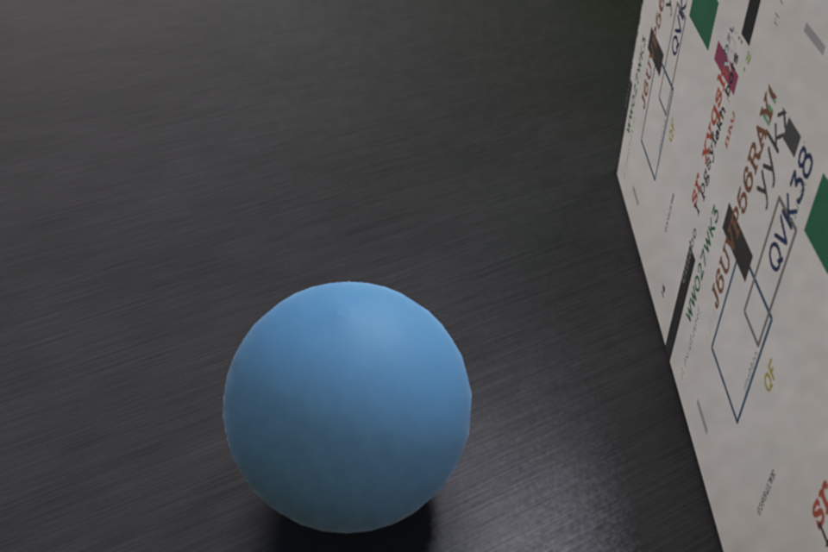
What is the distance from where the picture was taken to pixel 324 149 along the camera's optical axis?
16.44 inches

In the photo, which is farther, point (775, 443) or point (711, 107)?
point (711, 107)

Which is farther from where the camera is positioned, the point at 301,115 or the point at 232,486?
the point at 301,115

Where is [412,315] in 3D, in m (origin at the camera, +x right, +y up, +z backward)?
(0.000, -0.010, -0.233)

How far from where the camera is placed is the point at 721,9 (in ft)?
0.86

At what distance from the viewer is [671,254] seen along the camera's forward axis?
1.015 feet

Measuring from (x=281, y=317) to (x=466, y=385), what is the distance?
0.05 metres

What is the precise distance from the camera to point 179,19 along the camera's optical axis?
0.53 meters

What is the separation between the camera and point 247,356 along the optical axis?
9.03 inches

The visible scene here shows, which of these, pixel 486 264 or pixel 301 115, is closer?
pixel 486 264

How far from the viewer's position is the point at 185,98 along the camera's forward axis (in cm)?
45.5

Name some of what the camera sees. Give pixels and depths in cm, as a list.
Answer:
- ball [347, 407]: 21.4 cm

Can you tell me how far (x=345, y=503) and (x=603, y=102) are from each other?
297 millimetres

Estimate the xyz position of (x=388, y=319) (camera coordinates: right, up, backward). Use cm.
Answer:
(-0.6, -1.1, -22.7)

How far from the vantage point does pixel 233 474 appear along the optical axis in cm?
27.0

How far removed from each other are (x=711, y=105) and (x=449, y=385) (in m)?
0.12

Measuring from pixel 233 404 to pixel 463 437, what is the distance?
0.195 feet

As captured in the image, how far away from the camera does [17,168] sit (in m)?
0.40
